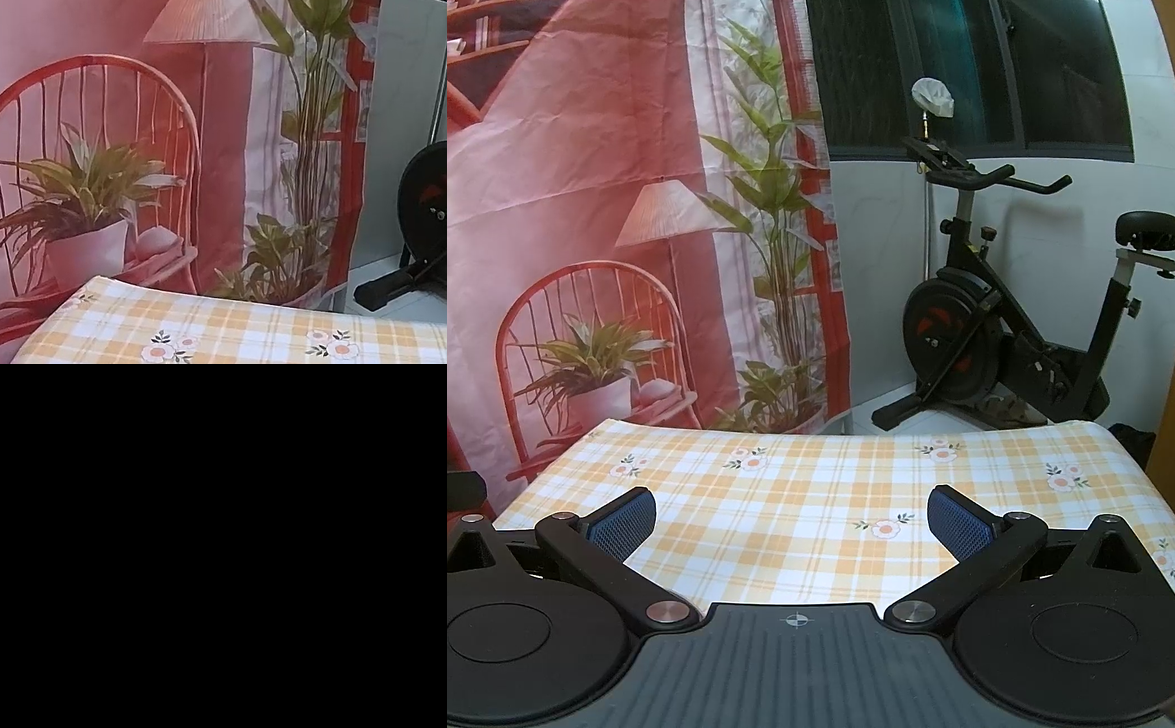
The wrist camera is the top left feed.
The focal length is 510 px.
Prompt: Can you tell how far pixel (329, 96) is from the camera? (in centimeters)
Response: 104.4 centimeters

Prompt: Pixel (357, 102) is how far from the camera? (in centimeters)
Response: 111.4 centimeters

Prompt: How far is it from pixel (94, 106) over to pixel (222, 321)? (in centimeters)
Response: 33.8 centimeters

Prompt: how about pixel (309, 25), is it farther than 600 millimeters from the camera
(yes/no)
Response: yes

